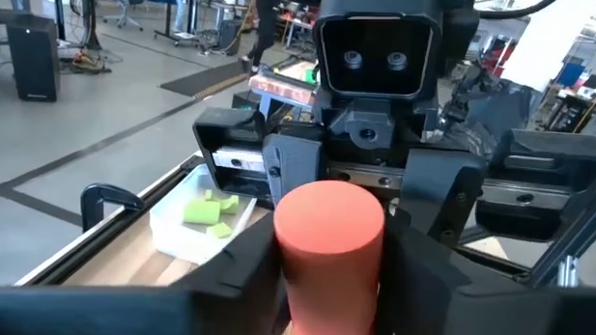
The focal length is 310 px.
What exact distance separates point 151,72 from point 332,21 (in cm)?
441.3

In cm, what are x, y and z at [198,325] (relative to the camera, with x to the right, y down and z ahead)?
(-1.2, 1.8, 3.6)

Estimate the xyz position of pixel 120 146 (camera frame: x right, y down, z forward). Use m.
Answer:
(-1.326, -0.158, 2.337)

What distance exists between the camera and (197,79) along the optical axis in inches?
163.43

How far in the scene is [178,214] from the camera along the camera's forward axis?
20.79 inches

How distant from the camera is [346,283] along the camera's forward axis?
0.082 meters

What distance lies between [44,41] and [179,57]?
2473 mm

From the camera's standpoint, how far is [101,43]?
4423 mm

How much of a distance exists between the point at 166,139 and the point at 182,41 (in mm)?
3519

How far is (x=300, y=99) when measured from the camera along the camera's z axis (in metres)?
1.600

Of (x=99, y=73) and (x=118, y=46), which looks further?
(x=118, y=46)

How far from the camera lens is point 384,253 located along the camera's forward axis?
0.292ft

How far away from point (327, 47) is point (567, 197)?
0.406 feet

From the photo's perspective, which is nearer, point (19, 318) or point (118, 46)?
point (19, 318)

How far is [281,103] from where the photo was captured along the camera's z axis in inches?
65.92

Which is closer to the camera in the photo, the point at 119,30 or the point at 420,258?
the point at 420,258

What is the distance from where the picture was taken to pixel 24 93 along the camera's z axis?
2.615 meters

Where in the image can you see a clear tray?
(174,237)
